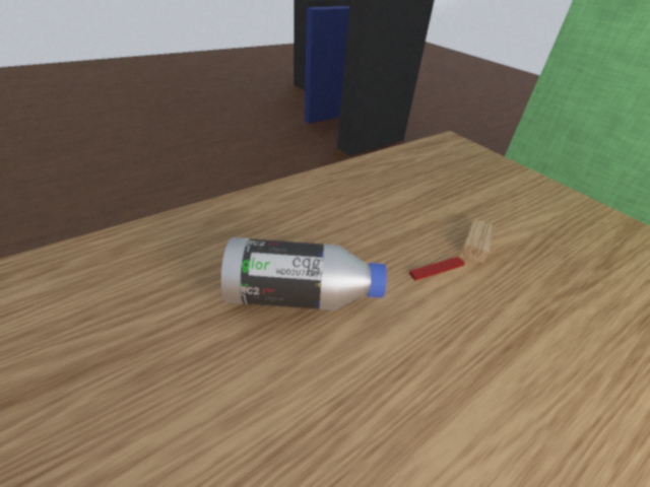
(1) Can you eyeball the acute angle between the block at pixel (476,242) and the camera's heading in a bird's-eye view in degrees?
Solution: 26 deg
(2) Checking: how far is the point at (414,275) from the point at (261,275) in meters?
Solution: 0.16 m
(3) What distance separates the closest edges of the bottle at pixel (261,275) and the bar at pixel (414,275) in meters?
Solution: 0.05 m
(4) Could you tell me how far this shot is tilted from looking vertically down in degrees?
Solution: 49 deg
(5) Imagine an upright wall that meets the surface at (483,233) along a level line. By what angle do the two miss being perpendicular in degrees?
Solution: 0 deg
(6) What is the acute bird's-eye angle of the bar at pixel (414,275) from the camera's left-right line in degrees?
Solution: 23 deg
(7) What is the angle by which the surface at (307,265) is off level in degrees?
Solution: 27 deg
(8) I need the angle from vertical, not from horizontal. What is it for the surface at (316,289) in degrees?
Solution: 23 deg
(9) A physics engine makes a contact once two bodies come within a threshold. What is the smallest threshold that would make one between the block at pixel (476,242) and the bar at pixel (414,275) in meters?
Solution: 0.01 m
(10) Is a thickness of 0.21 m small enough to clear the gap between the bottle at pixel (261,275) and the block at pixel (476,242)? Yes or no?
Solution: No
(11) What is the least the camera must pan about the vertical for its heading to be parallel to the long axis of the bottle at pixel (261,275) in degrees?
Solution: 89 deg
